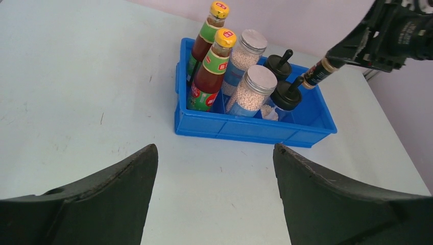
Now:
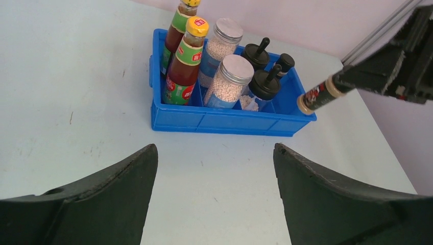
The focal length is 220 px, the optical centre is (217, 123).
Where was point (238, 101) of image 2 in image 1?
[259, 110]
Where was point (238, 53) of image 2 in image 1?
[261, 63]
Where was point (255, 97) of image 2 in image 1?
[276, 107]
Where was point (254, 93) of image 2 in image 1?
[275, 103]
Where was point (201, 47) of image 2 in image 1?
[227, 57]
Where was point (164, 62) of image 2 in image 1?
[189, 69]
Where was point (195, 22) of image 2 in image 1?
[224, 34]
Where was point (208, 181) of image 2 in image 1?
[226, 187]
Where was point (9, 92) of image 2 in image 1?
[50, 92]
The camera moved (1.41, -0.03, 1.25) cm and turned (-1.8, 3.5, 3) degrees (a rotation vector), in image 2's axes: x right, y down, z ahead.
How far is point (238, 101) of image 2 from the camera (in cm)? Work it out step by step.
Same point in image 1: (259, 110)
Lens distortion: small
Without the rotation = (259, 110) rotated by (1.8, -3.5, -3) degrees = (244, 101)
Disparity in x = 244 - 238 = 6 px, too small to triangulate
Depth by eye: about 45.3 cm
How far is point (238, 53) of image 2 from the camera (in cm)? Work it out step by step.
Same point in image 1: (261, 63)
Lens distortion: small
Without the rotation = (261, 63) rotated by (1.8, -3.5, -3) degrees = (244, 54)
Disparity in x = 244 - 238 = 6 px, too small to triangulate
Depth by eye: about 52.4 cm
